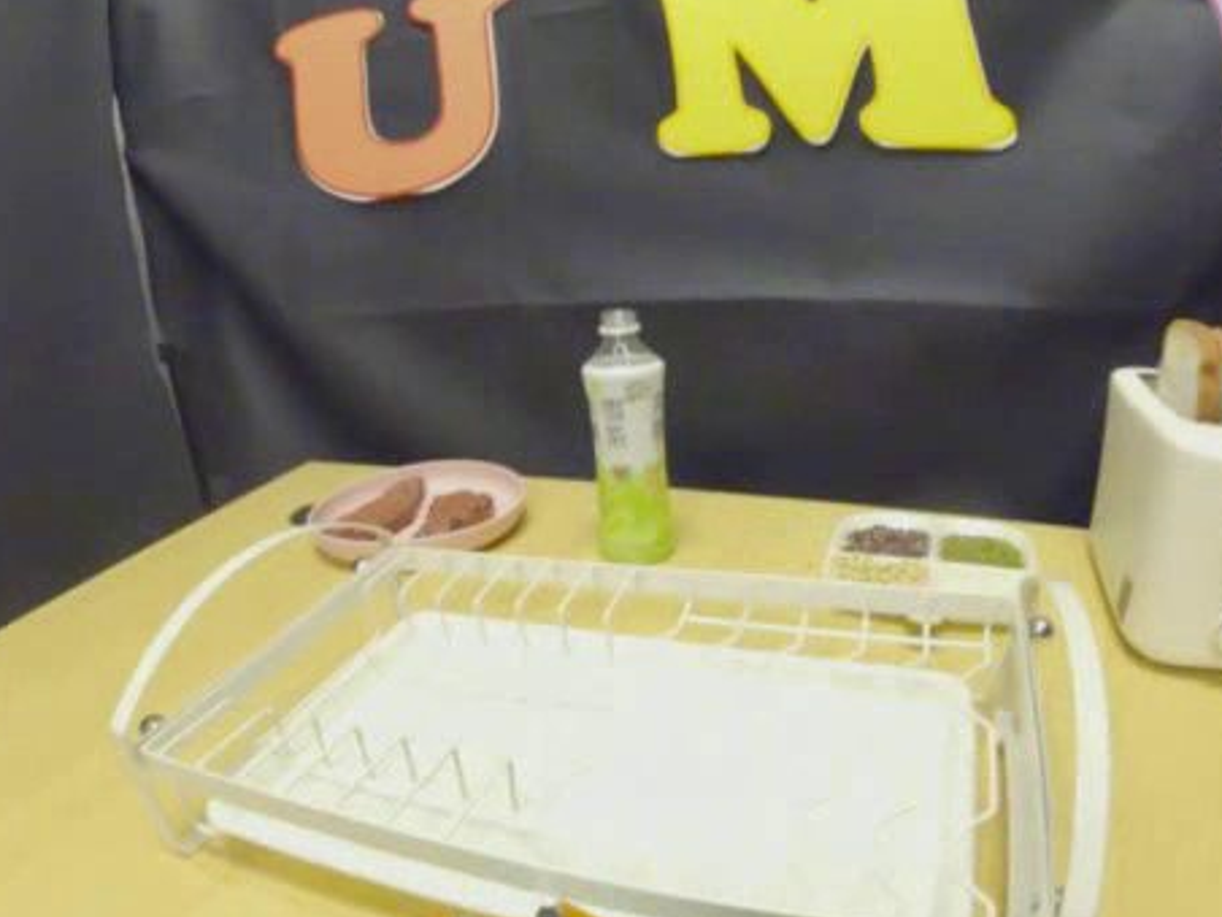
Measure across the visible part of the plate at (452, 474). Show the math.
Actual span: about 21.3 cm
Edges: (306, 522), (526, 495)
Span in pixels = sqrt((526 - 306)^2 + (522 - 495)^2) = 222 px
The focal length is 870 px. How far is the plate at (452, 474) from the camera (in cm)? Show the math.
Depth = focal length * actual span / span in pixels = 870 * 21.3 / 222 = 83.5 cm
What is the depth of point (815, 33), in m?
0.62
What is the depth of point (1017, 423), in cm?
71.3
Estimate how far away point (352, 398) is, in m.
1.02
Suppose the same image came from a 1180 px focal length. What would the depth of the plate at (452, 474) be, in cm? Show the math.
Depth = focal length * actual span / span in pixels = 1180 * 21.3 / 222 = 113.2 cm
